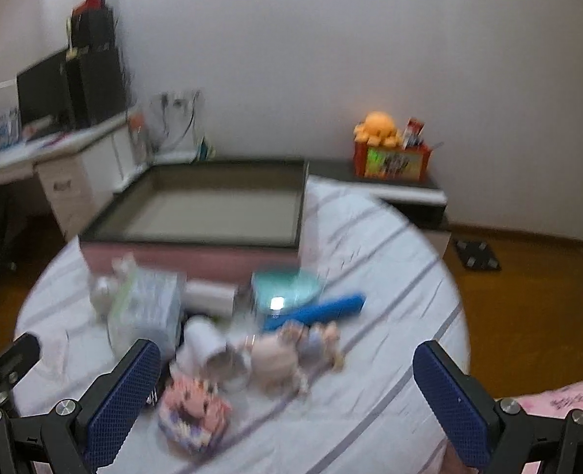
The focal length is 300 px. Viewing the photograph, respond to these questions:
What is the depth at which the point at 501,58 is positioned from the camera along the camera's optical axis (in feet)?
3.401

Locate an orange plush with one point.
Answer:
(377, 128)

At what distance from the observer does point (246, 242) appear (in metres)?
0.298

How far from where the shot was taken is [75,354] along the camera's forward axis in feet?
0.772

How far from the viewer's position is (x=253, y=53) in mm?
1193

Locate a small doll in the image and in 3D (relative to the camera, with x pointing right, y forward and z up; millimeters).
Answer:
(291, 356), at (0, 223, -93)

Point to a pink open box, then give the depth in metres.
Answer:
(213, 216), 0.435 metres

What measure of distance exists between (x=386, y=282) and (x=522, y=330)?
125.3 centimetres

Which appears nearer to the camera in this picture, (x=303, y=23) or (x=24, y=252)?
(x=303, y=23)

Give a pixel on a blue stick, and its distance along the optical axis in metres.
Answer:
(316,312), 0.268 metres

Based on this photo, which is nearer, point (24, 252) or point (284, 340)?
point (284, 340)

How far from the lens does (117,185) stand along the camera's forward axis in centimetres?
123.6

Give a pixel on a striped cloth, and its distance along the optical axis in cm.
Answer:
[340, 417], 20.2 cm

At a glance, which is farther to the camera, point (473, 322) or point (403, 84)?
point (403, 84)

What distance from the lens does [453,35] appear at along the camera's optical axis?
1032 mm

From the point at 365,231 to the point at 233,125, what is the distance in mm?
1197

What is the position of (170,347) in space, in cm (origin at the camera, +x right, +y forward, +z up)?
(-10.0, 22.2, -9.0)

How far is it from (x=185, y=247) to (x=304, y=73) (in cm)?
121.8

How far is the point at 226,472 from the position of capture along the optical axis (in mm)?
164

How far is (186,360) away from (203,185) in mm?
358

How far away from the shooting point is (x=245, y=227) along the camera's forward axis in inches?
16.30

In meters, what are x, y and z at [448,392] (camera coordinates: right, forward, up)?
(0.050, 0.076, -0.048)

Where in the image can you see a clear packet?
[147,302]
